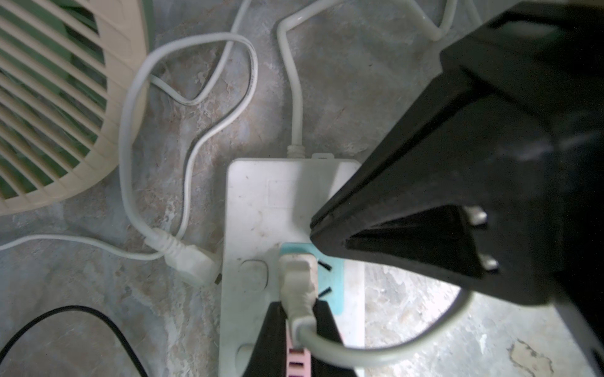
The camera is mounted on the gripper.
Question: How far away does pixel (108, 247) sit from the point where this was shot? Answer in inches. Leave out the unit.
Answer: 5.7

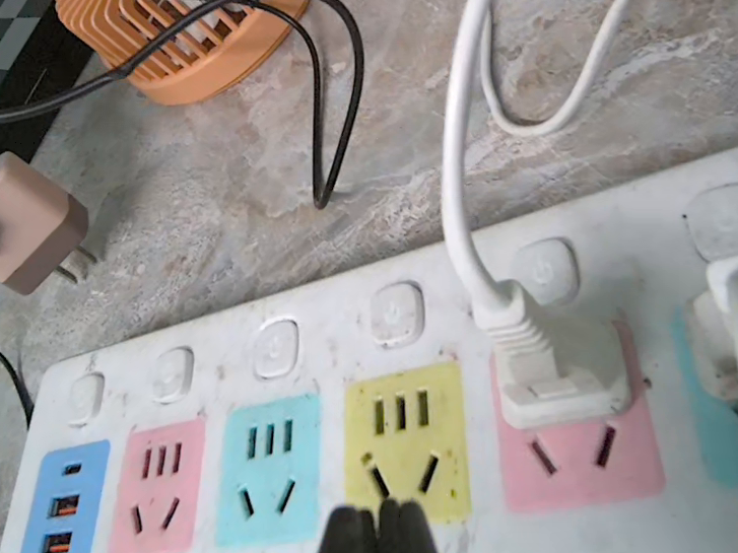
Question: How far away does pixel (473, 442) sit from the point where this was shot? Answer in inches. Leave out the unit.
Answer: 6.9

